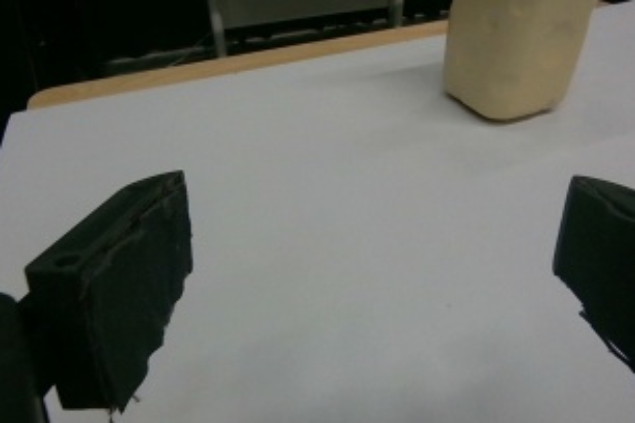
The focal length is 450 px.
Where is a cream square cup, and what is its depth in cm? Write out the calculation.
Location: (521, 30)
Edges: (449, 17), (580, 50)
Apparent size = sqrt((580 - 449)**2 + (50 - 17)**2) = 135 px
Actual size ~ 10.1 cm
Depth = focal length * actual size / apparent size = 450 * 10.1 / 135 = 33.7 cm
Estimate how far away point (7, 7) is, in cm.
111.9
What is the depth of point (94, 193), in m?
0.297
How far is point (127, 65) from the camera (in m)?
2.032
